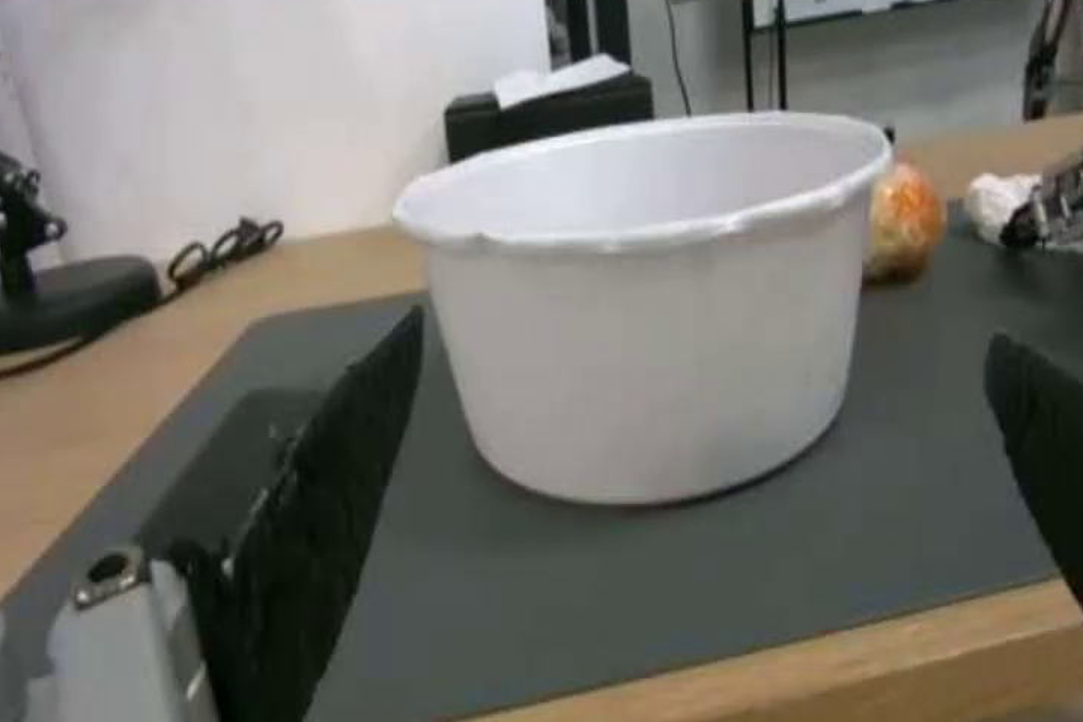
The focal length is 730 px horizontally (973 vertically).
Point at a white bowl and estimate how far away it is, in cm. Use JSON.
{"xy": [647, 283], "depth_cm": 25.4}
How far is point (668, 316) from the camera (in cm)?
26.2
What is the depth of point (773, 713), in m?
0.232
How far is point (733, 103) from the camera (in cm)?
302.2
